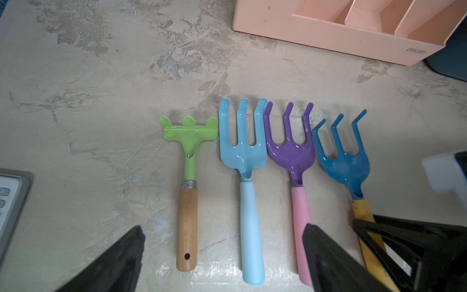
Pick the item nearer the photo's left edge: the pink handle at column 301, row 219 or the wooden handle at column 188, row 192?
The wooden handle.
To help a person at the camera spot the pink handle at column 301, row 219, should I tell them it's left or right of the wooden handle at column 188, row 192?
Right.
